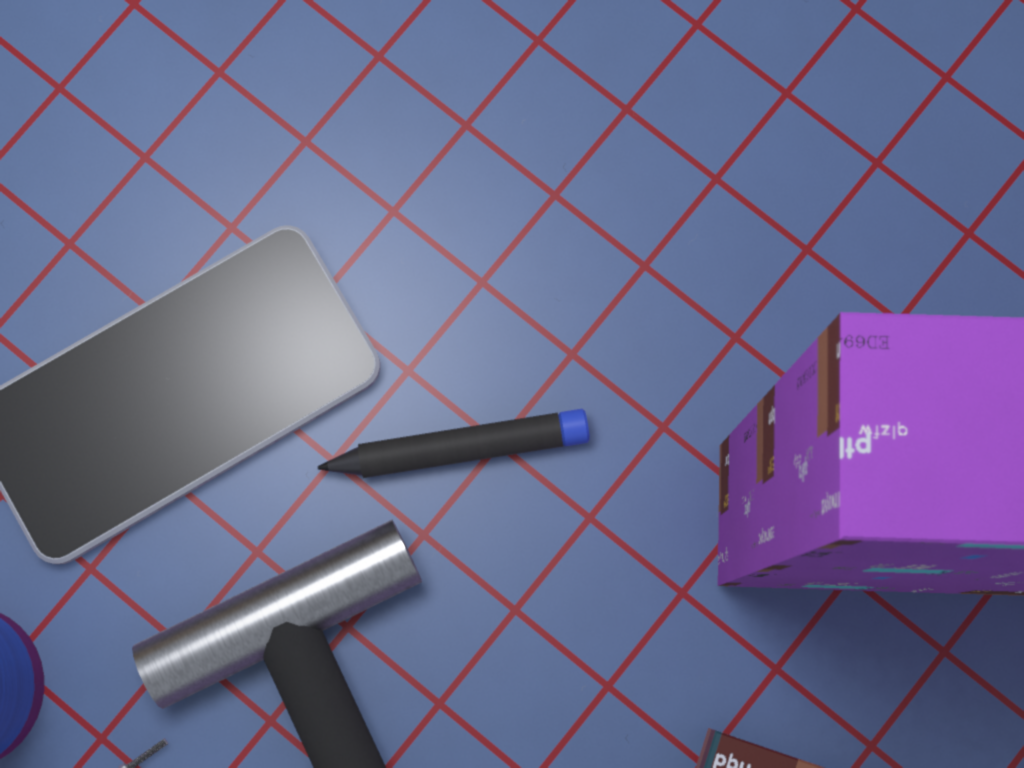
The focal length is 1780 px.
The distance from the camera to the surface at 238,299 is seventy-one centimetres.
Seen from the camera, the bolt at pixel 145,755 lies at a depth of sixty-nine centimetres.
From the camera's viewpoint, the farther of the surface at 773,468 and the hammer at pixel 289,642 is the hammer at pixel 289,642.
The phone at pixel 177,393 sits seventy centimetres from the camera.
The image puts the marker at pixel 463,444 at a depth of sixty-nine centimetres.
